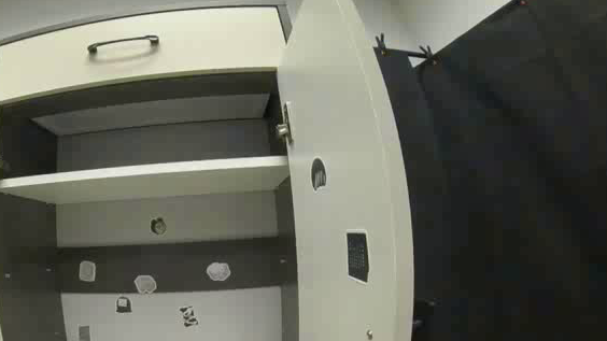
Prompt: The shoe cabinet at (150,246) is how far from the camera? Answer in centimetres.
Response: 66.9 cm

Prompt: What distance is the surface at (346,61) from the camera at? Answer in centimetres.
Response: 25.8 cm

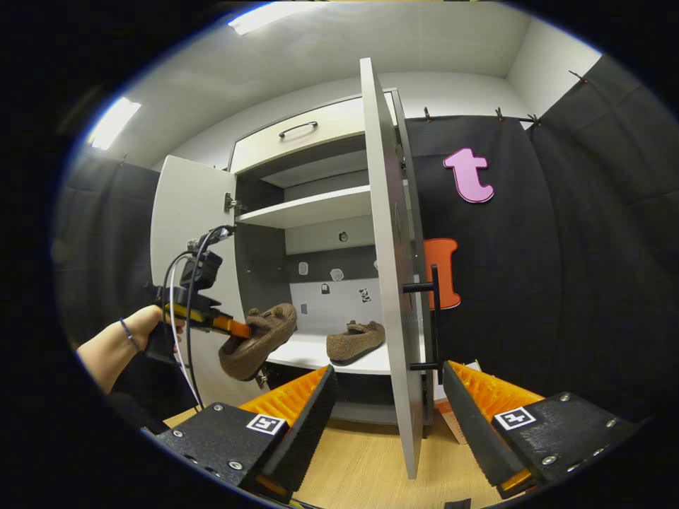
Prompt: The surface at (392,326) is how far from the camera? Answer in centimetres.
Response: 17.7 cm

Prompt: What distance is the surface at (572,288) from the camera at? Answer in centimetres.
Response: 49.9 cm

